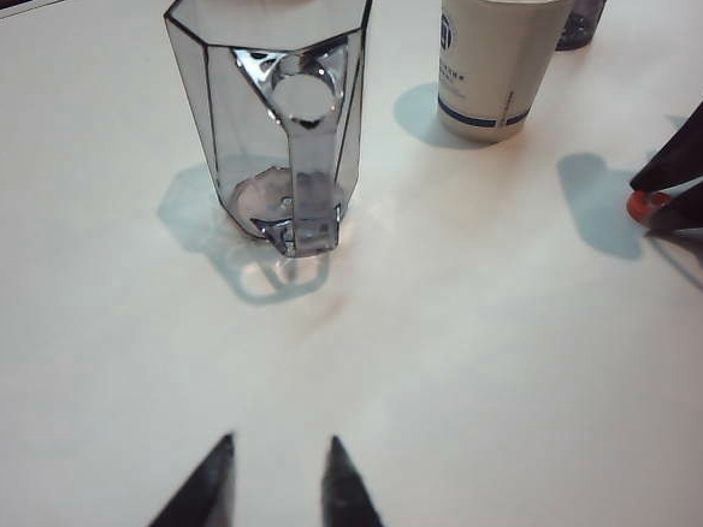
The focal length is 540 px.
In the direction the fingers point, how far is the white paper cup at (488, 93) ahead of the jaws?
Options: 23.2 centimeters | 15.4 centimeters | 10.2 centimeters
23.2 centimeters
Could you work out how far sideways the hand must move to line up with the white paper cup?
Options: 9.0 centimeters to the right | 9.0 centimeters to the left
9.0 centimeters to the right
